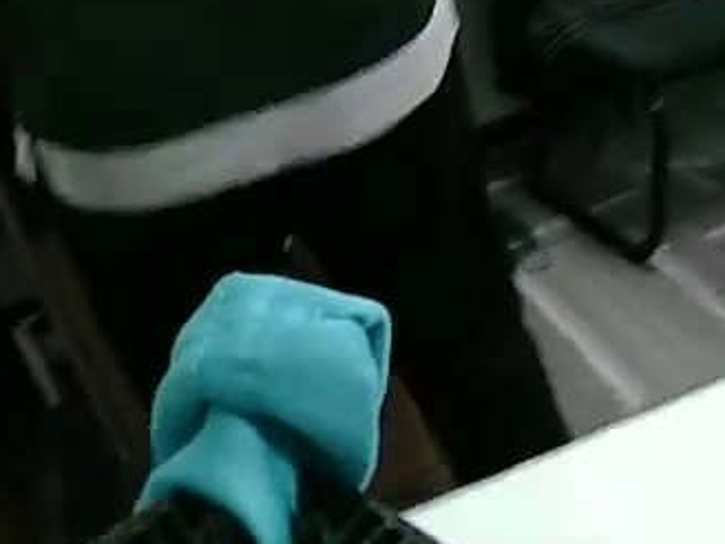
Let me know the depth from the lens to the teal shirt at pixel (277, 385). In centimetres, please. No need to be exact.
about 13 cm
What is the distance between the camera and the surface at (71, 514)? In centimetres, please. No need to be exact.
about 172 cm
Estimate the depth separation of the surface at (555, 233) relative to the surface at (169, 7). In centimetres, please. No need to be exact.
about 135 cm
